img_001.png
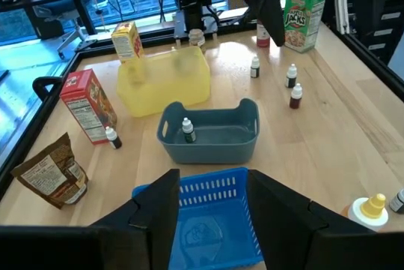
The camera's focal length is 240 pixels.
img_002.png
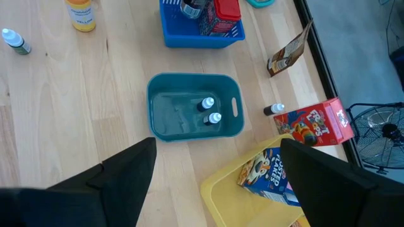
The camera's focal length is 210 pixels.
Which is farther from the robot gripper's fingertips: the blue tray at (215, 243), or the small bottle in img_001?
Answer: The small bottle.
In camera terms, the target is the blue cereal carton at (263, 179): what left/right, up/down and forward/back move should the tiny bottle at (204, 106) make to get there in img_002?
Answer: 9.0 centimetres right, 11.4 centimetres down, 3.5 centimetres back.
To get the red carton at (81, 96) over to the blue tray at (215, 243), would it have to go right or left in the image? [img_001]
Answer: Right.
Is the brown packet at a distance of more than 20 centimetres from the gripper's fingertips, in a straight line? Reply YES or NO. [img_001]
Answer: YES.
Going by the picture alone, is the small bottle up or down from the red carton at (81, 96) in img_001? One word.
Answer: Down.
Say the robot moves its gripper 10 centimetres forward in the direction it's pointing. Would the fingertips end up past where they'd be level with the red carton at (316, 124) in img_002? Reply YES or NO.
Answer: NO.
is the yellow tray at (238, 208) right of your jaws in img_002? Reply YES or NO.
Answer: YES.
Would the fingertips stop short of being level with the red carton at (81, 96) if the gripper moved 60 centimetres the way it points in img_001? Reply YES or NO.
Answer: NO.
